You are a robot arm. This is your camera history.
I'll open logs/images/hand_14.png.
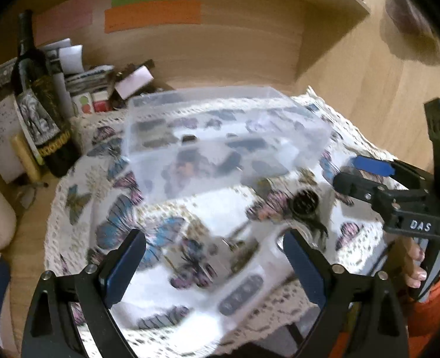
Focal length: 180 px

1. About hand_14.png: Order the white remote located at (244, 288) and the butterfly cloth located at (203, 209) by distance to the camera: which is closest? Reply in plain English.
The white remote.
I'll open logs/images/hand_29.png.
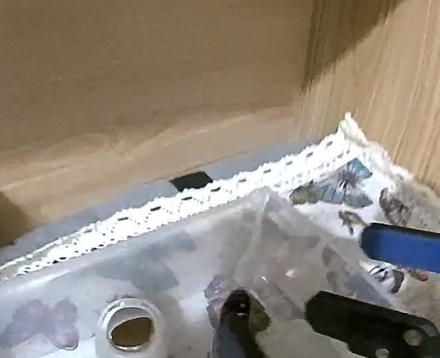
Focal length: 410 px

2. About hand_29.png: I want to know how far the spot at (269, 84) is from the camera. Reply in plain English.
I'd estimate 470 mm.
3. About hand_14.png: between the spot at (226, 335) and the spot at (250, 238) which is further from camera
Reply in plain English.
The spot at (250, 238) is deeper.
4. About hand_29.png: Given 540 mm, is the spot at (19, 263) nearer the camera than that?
yep
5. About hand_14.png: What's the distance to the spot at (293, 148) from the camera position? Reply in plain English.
Depth: 211 mm.
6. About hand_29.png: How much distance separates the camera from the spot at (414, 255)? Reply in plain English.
Somewhere near 182 mm.
